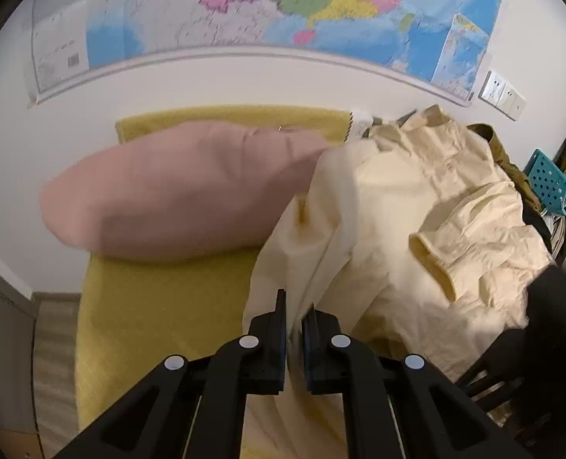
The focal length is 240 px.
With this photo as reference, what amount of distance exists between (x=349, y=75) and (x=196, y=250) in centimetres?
36.1

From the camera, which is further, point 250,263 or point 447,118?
point 447,118

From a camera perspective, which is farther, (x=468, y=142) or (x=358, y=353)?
(x=468, y=142)

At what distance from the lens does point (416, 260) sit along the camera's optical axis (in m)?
0.21

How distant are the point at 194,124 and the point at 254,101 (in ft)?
0.34

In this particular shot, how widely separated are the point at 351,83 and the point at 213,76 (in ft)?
0.75

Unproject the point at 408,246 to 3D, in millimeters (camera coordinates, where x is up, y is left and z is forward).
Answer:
(-17, -127, 217)

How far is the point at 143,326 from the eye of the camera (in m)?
0.17

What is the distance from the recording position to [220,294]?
0.20 m

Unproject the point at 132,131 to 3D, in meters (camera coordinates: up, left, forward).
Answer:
(0.156, 0.244, 0.303)

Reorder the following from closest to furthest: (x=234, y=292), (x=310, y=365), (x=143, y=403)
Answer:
(x=143, y=403)
(x=310, y=365)
(x=234, y=292)

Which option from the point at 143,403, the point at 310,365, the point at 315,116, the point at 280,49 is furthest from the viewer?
the point at 315,116

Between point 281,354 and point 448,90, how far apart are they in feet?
1.87

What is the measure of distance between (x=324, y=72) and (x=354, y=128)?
0.12 m

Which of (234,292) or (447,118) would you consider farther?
(447,118)

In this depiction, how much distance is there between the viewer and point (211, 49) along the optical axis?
256mm

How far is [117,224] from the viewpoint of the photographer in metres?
0.20

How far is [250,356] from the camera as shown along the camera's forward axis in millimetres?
67

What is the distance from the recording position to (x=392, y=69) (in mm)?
323

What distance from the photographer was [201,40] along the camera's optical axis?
24.0 cm

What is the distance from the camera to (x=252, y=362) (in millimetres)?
67

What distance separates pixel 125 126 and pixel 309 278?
1.220 feet

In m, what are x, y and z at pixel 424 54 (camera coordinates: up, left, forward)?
(0.328, -0.259, 0.293)
